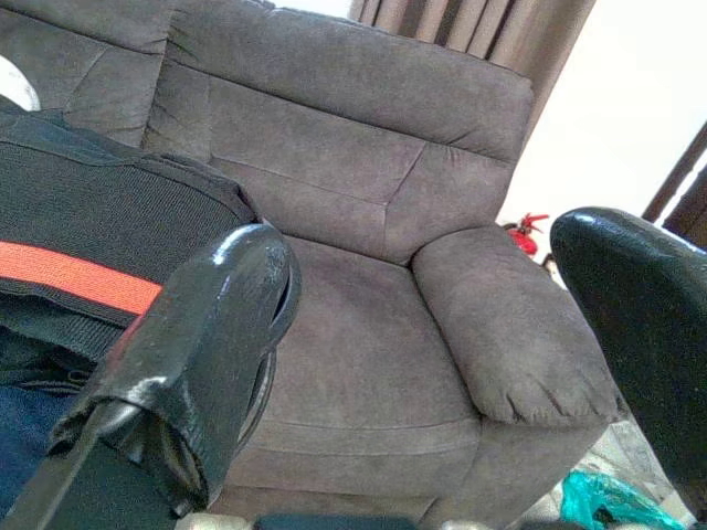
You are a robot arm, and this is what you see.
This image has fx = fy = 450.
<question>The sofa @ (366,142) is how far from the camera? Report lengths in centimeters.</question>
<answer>Its depth is about 103.0cm.</answer>
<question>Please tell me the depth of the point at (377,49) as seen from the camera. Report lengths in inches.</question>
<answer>Close to 39.7in.</answer>
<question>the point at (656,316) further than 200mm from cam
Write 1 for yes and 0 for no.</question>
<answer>0</answer>
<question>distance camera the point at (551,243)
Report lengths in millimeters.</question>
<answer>I'd estimate 104mm.</answer>
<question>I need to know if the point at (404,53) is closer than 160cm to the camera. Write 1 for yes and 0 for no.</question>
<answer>1</answer>
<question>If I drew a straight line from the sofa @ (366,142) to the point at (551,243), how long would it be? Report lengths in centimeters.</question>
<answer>~96.3cm</answer>
